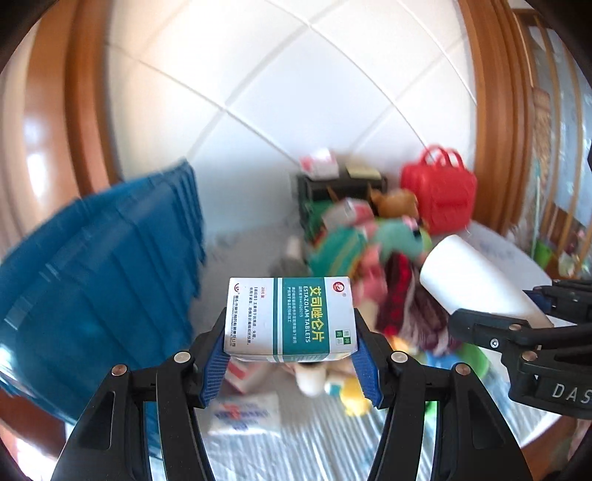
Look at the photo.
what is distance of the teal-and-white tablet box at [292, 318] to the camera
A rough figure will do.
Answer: Roughly 10 centimetres from the viewpoint.
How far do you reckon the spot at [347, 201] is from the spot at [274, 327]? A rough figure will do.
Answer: Straight line: 46 centimetres.
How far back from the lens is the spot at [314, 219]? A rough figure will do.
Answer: I'd estimate 64 centimetres.
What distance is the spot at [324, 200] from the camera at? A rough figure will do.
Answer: 67 centimetres, roughly.
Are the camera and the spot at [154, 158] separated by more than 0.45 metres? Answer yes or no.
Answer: Yes.
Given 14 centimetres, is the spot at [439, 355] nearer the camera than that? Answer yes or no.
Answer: No.
